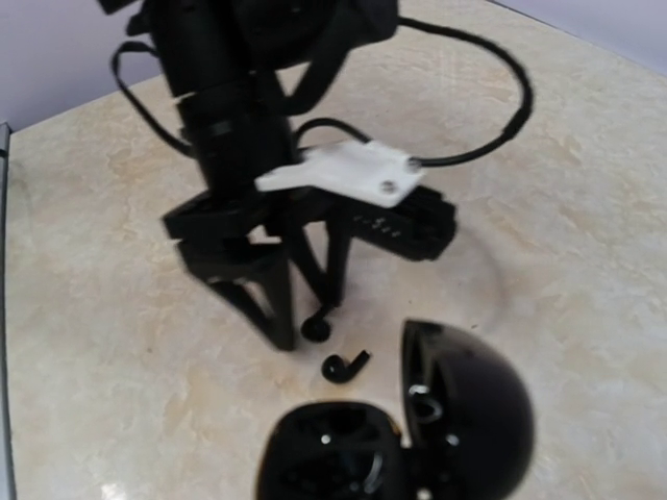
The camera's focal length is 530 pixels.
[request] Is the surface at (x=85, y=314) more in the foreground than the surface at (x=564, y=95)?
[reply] Yes.
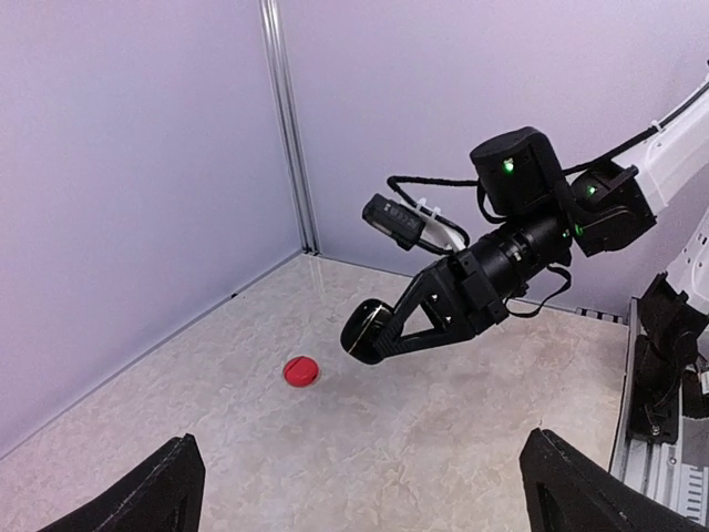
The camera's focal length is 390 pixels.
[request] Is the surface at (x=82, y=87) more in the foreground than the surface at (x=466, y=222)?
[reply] Yes.
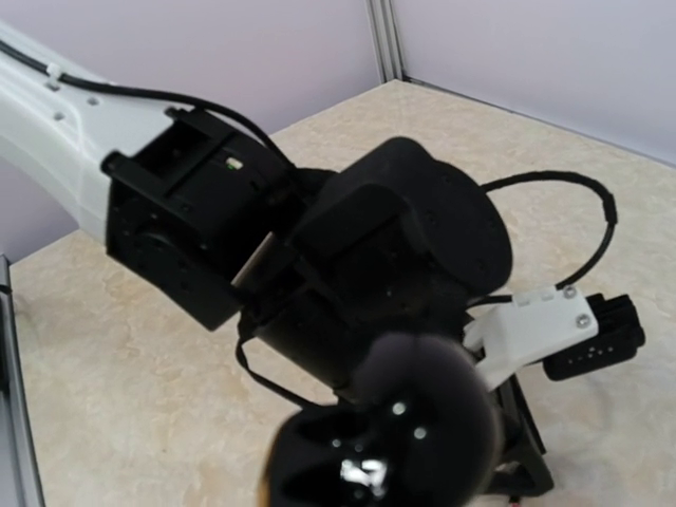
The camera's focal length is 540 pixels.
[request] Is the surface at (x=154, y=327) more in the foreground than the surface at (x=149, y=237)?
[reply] No.
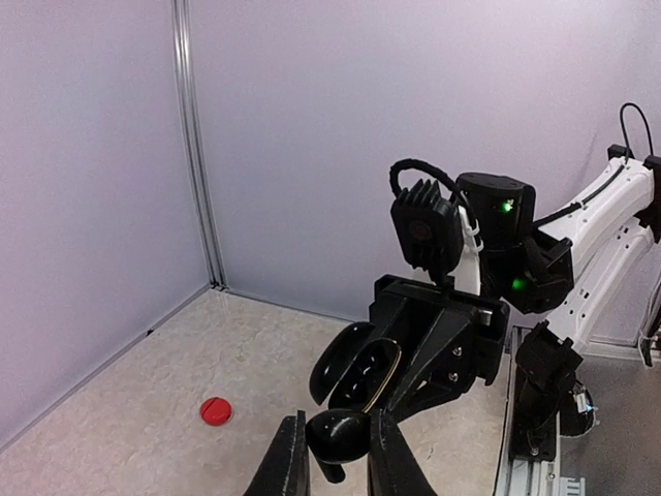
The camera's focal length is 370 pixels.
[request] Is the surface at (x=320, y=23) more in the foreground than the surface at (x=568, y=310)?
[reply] No.
